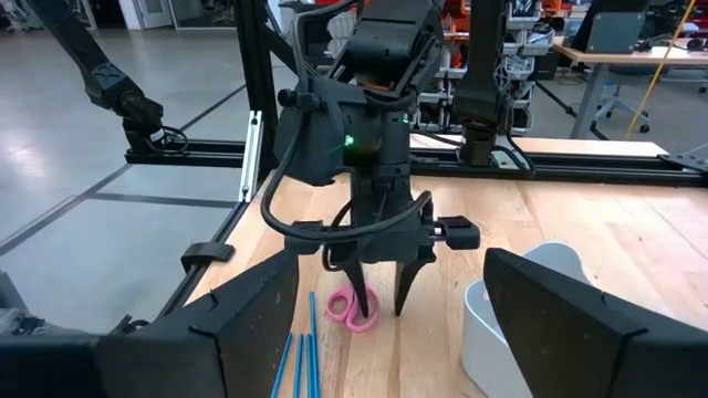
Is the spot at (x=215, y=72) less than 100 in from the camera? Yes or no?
No.
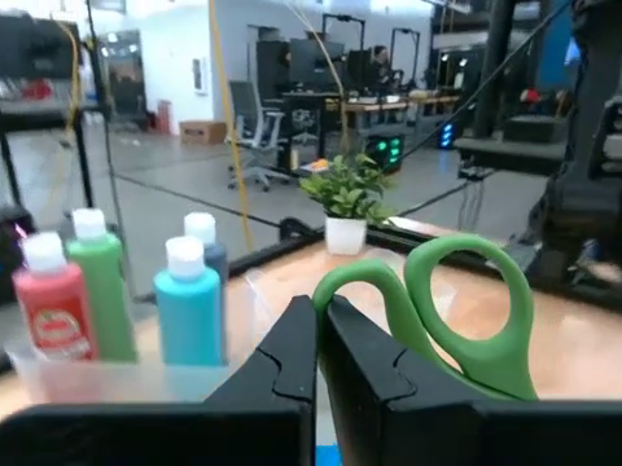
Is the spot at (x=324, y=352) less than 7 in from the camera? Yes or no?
Yes.
